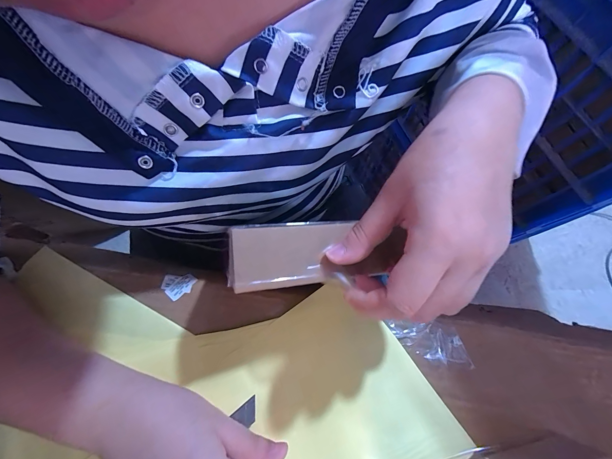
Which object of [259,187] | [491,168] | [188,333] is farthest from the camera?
[188,333]

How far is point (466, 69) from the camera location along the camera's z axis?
0.674 ft

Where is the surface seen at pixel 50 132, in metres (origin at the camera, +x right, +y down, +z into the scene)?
(-0.160, -0.061, 0.167)

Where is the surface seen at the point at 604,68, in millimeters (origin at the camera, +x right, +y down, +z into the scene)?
(378, -205, 338)

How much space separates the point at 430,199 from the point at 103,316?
12.00 inches

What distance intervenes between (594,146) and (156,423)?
23.99 inches

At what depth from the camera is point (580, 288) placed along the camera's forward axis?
1.09m

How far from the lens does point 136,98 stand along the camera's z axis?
171 millimetres

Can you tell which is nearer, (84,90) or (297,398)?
(84,90)

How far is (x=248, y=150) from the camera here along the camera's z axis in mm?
198

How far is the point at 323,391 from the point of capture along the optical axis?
0.24 meters

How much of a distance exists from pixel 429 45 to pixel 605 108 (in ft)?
1.09

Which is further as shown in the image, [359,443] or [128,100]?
[359,443]

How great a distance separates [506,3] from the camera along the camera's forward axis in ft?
0.76

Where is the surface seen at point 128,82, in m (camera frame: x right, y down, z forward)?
(-0.110, -0.091, 0.165)

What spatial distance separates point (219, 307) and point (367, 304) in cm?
16.4

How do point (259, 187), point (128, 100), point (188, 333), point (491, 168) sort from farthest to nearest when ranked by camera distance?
point (188, 333) > point (259, 187) > point (128, 100) > point (491, 168)

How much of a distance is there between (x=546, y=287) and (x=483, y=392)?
1156 mm

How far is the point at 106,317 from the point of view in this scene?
25.9 centimetres

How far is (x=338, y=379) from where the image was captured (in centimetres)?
24.1

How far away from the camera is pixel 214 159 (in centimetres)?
20.0

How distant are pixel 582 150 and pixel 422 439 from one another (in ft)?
1.52

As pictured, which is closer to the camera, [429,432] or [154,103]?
[154,103]
